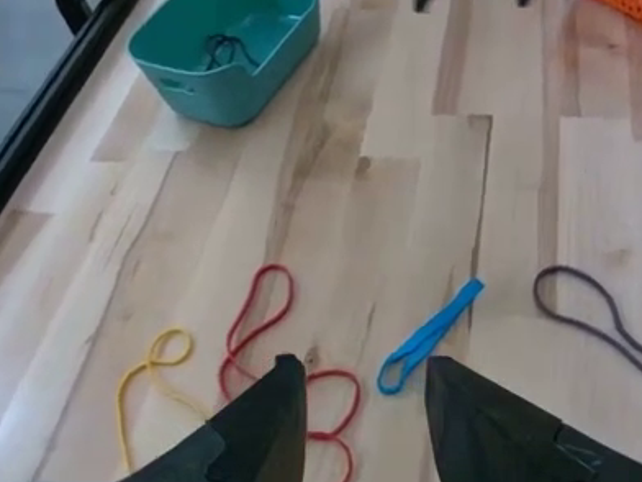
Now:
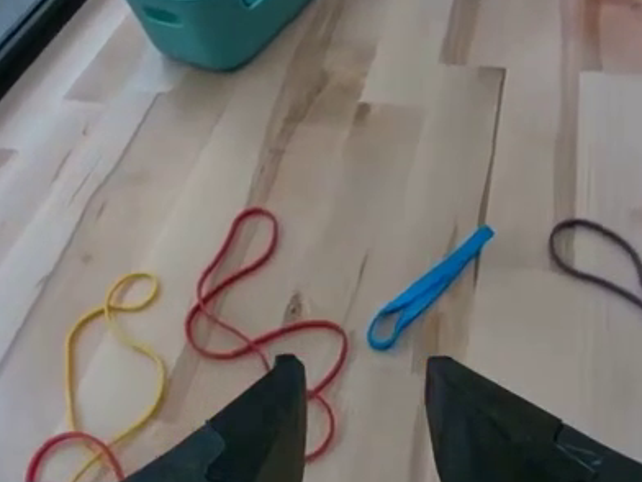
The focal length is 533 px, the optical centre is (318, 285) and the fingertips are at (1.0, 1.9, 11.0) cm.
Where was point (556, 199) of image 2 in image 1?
[539, 247]
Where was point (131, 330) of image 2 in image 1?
[172, 382]
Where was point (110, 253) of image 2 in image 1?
[147, 310]
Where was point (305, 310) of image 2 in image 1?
[321, 360]
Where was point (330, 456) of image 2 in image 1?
out of view
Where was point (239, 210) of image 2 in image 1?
[258, 266]
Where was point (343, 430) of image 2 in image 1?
[359, 469]
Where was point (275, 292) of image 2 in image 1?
[295, 344]
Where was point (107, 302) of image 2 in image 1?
[149, 357]
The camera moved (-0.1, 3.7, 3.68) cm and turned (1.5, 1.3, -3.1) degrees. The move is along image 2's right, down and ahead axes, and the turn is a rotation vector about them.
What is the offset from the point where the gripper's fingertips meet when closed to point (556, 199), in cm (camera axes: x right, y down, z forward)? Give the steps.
Match in image 1: (539, 247)
Lens distortion: small
With the camera's turn undone = (539, 247) rotated by (-1.5, -1.3, 3.1) degrees = (526, 273)
Disparity in y = 273 - 199 = 74 px
Pixels from centre = 273 - 285 = -12 px
Depth = (focal length * move down - pixels from centre * move ahead) / disparity = (533 * 3.7 - (-12) * 3.68) / 74 = (1972.1 - (-44.16)) / 74 = 2016.26 / 74 = 27.2 cm
Right of the camera = (x - centre x) * depth / focal length = (556 - 318) * 27.2 / 533 = 12.1 cm
Down from the camera = (y - centre y) * depth / focal length = (199 - 285) * 27.2 / 533 = -4.4 cm
Offset = (right, down, depth) - fingertips = (12.1, -4.4, 27.2) - (1.0, 1.9, 11.0) = (11.1, -6.3, 16.2) cm
Is that point where the fingertips would close? no
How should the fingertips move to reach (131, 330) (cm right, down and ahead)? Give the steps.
Match in image 1: (172, 382)
Lens distortion: small
With the camera's turn undone = (172, 382) rotated by (-1.5, -1.3, 3.1) degrees = (153, 389)
Disparity in y = 389 - 330 = 59 px
Pixels from centre = 389 - 285 = 104 px
Depth = (focal length * move down - pixels from centre * move ahead) / disparity = (533 * 3.7 - 104 * 3.68) / 59 = (1972.1 - 382.72) / 59 = 1589.38 / 59 = 26.9 cm
Right of the camera = (x - centre x) * depth / focal length = (131 - 318) * 26.9 / 533 = -9.4 cm
Down from the camera = (y - centre y) * depth / focal length = (330 - 285) * 26.9 / 533 = 2.3 cm
Offset = (right, down, depth) - fingertips = (-9.4, 2.3, 26.9) - (1.0, 1.9, 11.0) = (-10.4, 0.4, 15.9) cm
Is that point where the fingertips would close? no
